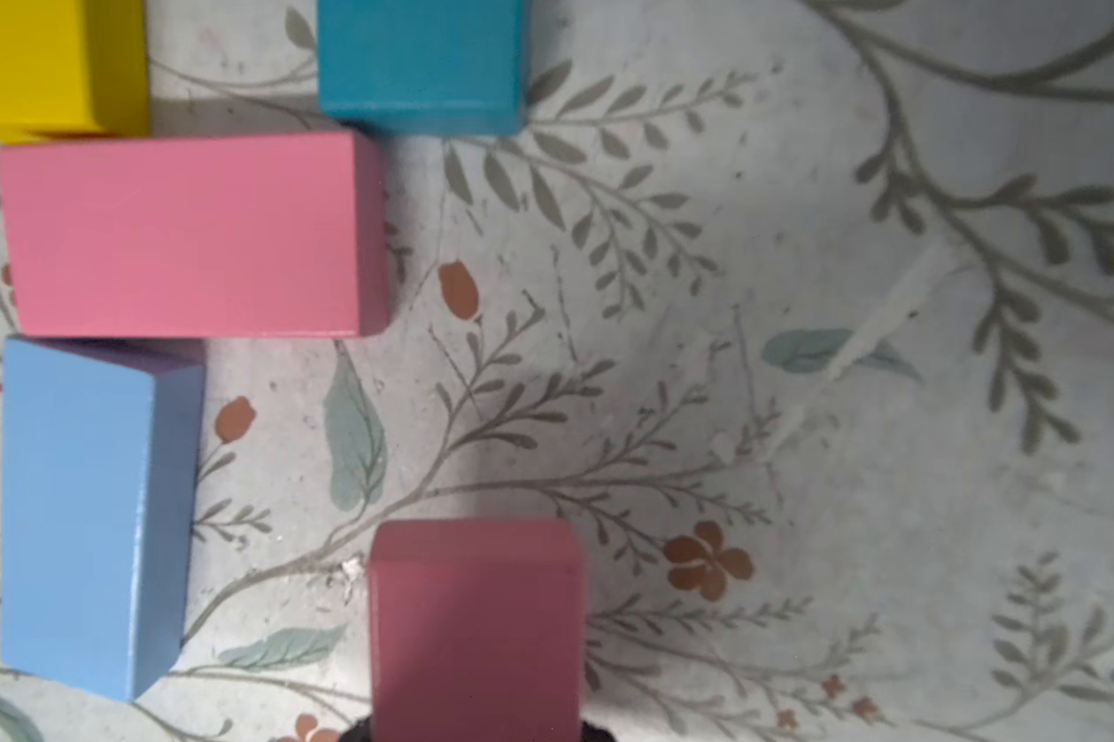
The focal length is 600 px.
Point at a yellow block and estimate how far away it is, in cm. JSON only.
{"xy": [27, 16], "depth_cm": 9.0}
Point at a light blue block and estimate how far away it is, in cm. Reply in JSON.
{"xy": [92, 516], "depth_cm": 10.6}
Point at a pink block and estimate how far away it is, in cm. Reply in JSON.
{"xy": [189, 238], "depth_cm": 9.4}
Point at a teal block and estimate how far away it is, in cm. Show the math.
Location: (423, 11)
Opposite edges: (317, 18), (527, 18)
Size in the image = 527 - 317 = 210 px
Physical size ~ 3.0 cm
Distance from the camera = focal length * physical size / size in the image = 600 * 3.0 / 210 = 8.6 cm
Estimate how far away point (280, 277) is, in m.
0.092
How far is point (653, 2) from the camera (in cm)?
9.1
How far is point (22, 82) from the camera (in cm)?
9.3
